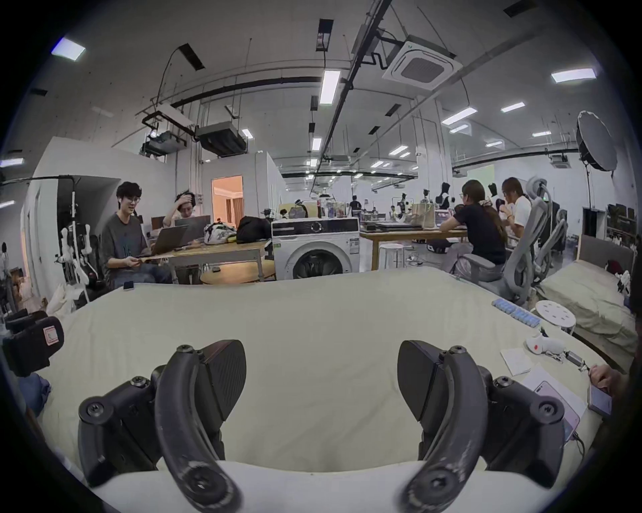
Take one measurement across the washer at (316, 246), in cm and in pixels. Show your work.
Physical size ≈ 57.4 cm
Edge pixels: (273, 250), (359, 244)
Size in the image = sqrt((359 - 273)^2 + (250 - 244)^2) = 86 px
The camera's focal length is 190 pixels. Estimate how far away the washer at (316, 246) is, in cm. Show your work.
Distance = focal length * physical size / size in the image = 190 * 57.4 / 86 = 126.8 cm
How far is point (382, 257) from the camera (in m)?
2.42
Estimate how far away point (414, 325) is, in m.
0.48
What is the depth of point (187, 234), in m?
1.18
